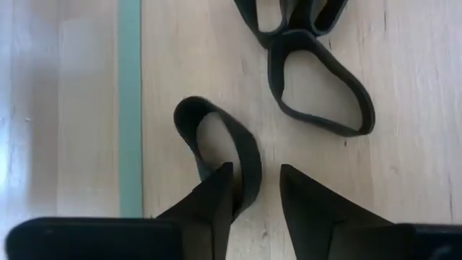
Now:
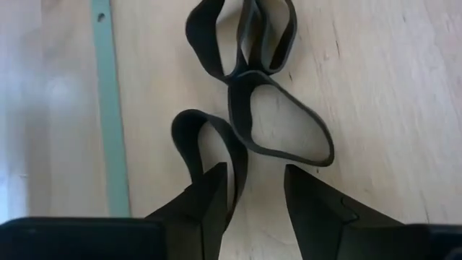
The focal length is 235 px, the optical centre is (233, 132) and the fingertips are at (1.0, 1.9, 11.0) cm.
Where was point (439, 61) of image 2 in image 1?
out of view
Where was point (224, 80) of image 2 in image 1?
[263, 40]
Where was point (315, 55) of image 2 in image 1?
[360, 27]
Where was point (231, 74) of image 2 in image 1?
[276, 30]
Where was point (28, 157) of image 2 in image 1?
[34, 109]
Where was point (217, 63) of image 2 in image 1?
[255, 22]
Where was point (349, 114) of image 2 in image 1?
[386, 89]
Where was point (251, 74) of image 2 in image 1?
[298, 33]
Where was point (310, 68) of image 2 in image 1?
[352, 40]
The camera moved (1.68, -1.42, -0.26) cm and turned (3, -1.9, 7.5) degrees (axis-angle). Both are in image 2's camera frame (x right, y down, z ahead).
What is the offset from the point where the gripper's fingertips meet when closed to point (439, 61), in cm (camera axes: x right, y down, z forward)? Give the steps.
Same point in image 1: out of view, so can't triangulate
Depth by eye: about 9.4 cm
Right of the camera: about 8.4 cm
Down from the camera: about -2.9 cm
Offset = (right, down, depth) - fingertips = (8.4, -2.9, 9.4) - (1.0, 1.9, 11.0) = (7.4, -4.8, -1.6) cm
Would closing now pinch that exact spot? no
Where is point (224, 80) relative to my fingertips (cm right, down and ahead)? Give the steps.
Same point in image 1: (263, 40)
Lens distortion: small
With the camera's turn undone = (263, 40) rotated by (-3, 1.9, -7.5) degrees = (259, 50)
Parallax in x = 259 - 224 = 35 px
Pixels from centre = 259 - 233 = 26 px
Depth = (focal length * move right - pixels from centre * move ahead) / parallax = (235 * 1.68 - 26 * (-0.26)) / 35 = (394.8 - (-6.76)) / 35 = 401.56 / 35 = 11.5 cm
Right of the camera = (x - centre x) * depth / focal length = (224 - 233) * 11.5 / 235 = -0.4 cm
Down from the camera = (y - centre y) * depth / focal length = (80 - 132) * 11.5 / 235 = -2.5 cm
Offset = (right, down, depth) - fingertips = (-0.4, -2.5, 11.5) - (1.0, 1.9, 11.0) = (-1.4, -4.4, 0.5) cm
Would closing now pinch that exact spot? no
